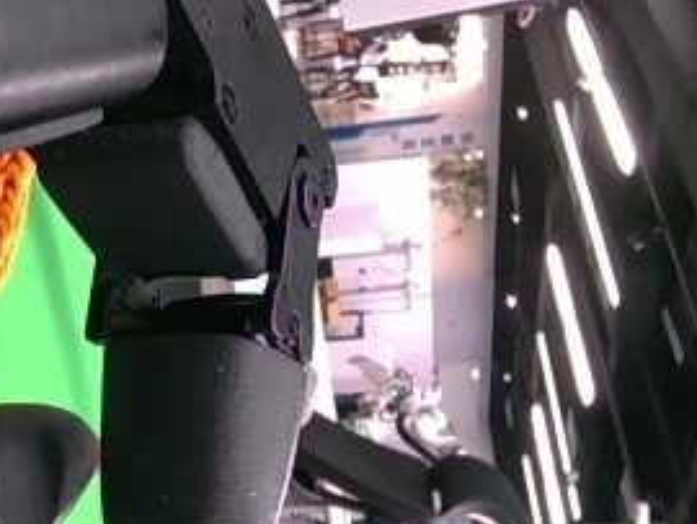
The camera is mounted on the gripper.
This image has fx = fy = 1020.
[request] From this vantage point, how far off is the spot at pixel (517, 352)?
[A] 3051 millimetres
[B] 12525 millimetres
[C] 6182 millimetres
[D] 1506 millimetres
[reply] C
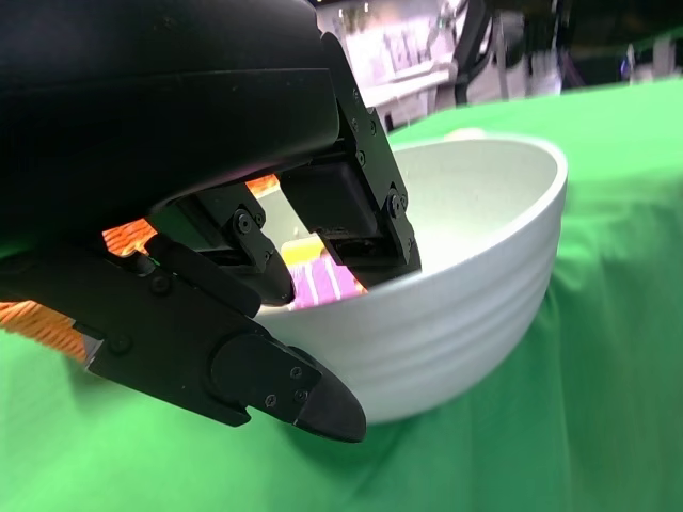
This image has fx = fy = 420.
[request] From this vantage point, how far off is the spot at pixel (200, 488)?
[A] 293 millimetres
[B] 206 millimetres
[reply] B
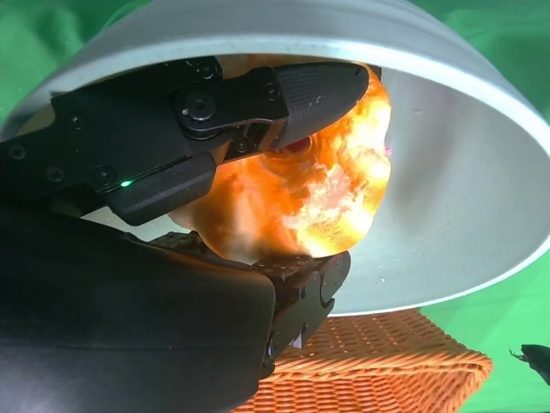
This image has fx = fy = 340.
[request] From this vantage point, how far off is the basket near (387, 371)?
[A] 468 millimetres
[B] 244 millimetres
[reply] B
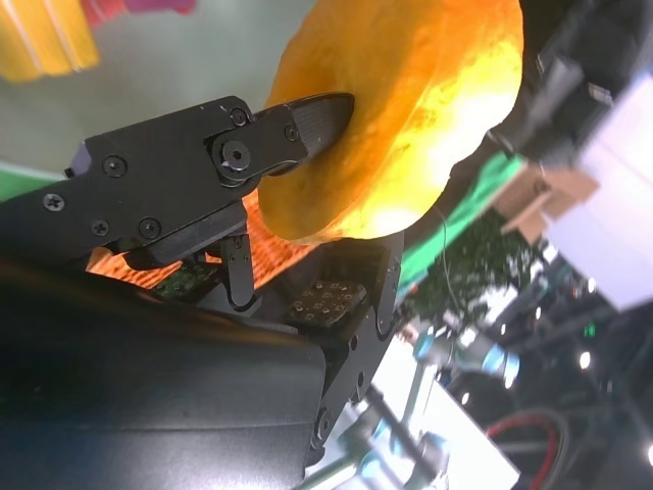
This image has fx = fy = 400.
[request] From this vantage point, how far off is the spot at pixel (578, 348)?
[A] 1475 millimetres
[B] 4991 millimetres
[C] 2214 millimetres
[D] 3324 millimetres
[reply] B
